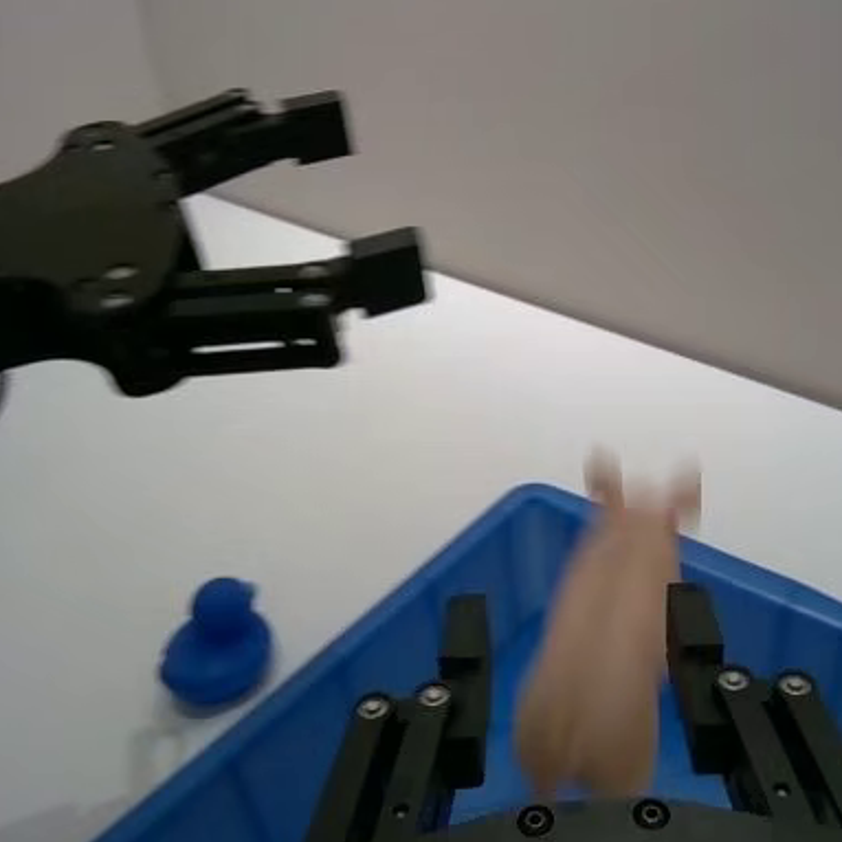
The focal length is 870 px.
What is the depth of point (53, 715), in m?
0.379
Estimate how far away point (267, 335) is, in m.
0.197
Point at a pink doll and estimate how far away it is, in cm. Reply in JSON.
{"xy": [603, 643], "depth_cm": 16.4}
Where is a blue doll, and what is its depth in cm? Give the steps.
Pixel: (216, 638)
Edge pixels: (189, 709), (255, 592)
Size in the image = sqrt((255 - 189)**2 + (709 - 592)**2) = 134 px
Real size ~ 5.5 cm
Distance from the camera = focal length * real size / size in the image = 870 * 5.5 / 134 = 35.7 cm
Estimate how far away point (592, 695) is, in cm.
15.9
